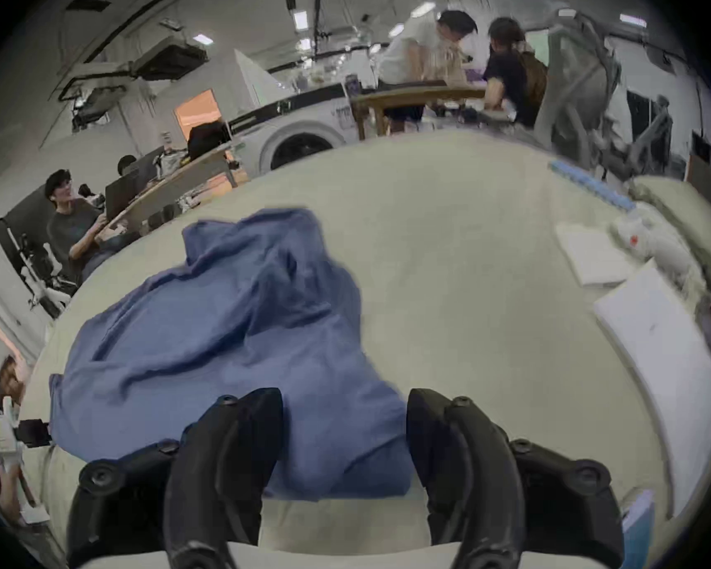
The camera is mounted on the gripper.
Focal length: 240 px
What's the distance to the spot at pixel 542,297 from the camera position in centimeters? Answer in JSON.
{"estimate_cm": 14.8}
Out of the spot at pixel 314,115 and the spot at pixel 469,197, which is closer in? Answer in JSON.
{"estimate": "spot at pixel 469,197"}
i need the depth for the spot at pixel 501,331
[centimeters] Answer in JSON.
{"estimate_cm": 14.0}
